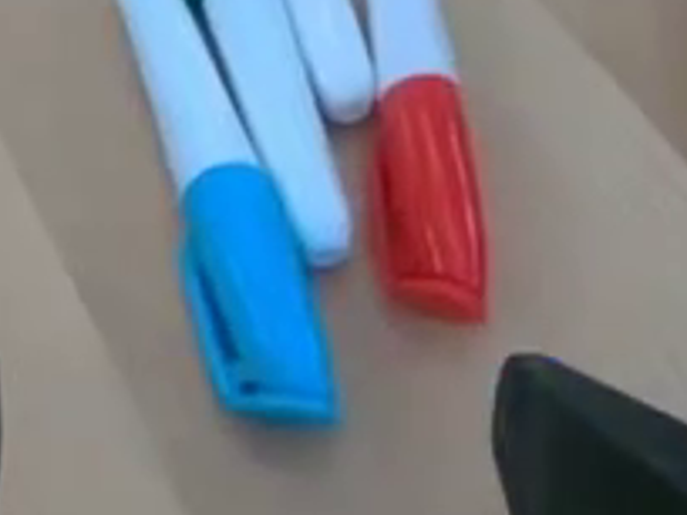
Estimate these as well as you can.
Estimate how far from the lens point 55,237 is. Somewhere near 0.155 m.
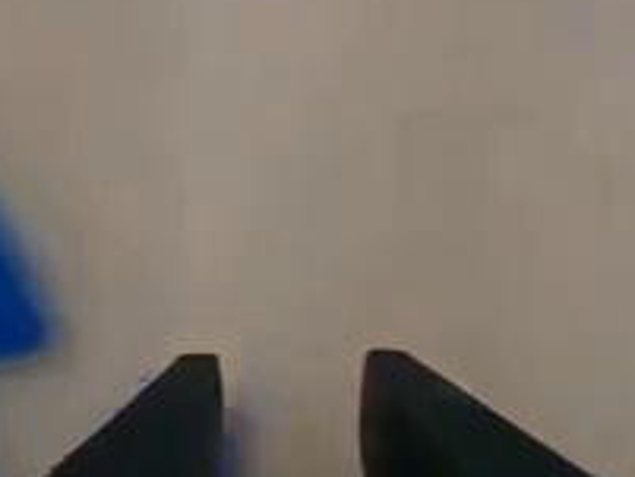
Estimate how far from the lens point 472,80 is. Somewhere near 0.157 m.
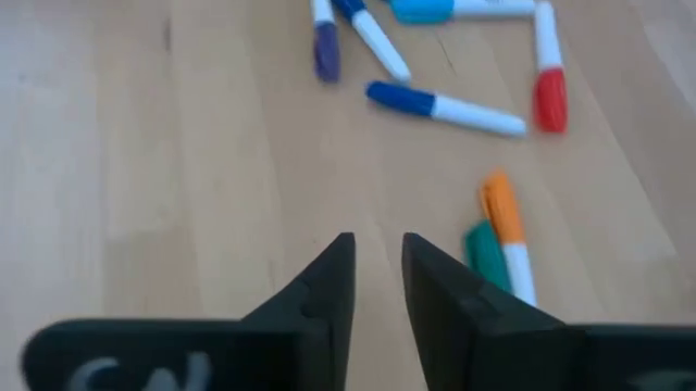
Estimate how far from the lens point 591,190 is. Somewhere near 0.187 m.
